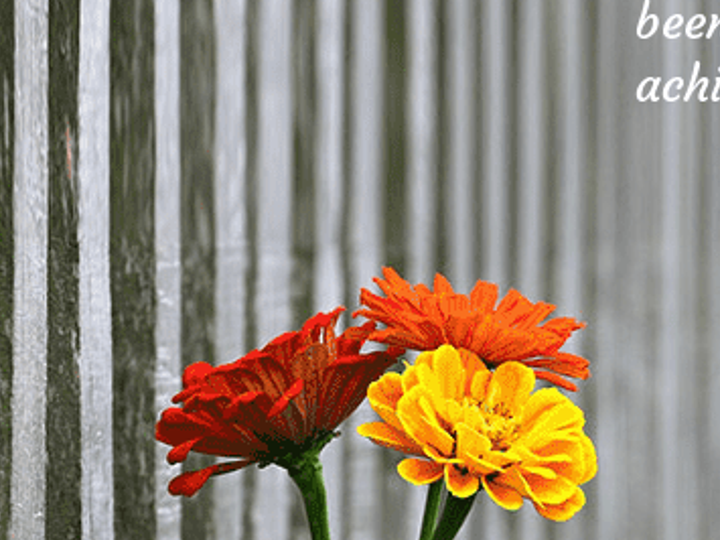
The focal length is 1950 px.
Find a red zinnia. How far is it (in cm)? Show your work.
Pixel: (270, 400)
Endpoints: (167, 455), (390, 352)
Size in the image = sqrt((390 - 167)^2 + (455 - 352)^2) = 246 px
Actual size ≈ 7.3 cm
Depth = focal length * actual size / size in the image = 1950 * 7.3 / 246 = 57.9 cm
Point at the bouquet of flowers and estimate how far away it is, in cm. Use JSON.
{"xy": [439, 451], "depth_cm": 56.0}
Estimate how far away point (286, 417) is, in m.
0.584
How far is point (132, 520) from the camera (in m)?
0.815
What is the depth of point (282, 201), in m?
0.872
